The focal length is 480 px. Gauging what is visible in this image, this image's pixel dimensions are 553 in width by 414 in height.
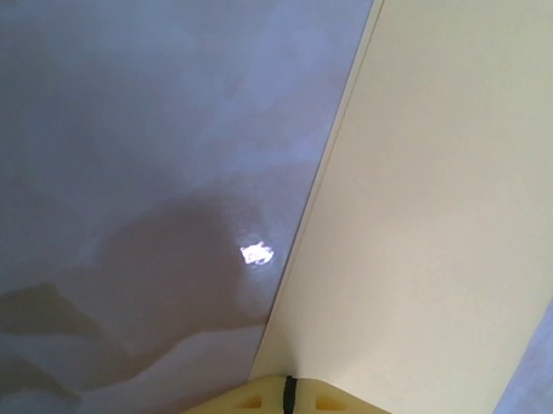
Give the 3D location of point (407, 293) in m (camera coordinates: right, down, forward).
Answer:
(0.028, 0.018, 0.101)

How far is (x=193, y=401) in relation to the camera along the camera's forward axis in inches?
3.18

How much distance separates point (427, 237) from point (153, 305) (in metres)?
0.057

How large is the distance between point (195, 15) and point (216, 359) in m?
0.053

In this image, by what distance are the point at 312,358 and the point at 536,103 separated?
7.1 centimetres

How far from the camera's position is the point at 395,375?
0.364ft

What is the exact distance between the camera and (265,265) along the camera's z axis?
7.8 cm

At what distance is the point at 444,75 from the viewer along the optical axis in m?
0.083

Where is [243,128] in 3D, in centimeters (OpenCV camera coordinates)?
(-0.5, -1.1, 6.7)

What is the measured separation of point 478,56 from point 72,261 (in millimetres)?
75

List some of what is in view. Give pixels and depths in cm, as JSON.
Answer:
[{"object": "paper", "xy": [462, 202], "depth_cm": 10.0}]

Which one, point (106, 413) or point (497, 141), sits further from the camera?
point (497, 141)

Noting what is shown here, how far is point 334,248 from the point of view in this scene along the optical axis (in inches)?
3.33

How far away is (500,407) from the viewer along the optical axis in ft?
0.501

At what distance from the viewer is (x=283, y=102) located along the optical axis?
0.069m

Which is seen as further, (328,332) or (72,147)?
(328,332)

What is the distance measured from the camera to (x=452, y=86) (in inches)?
3.36

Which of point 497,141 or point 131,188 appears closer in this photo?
point 131,188
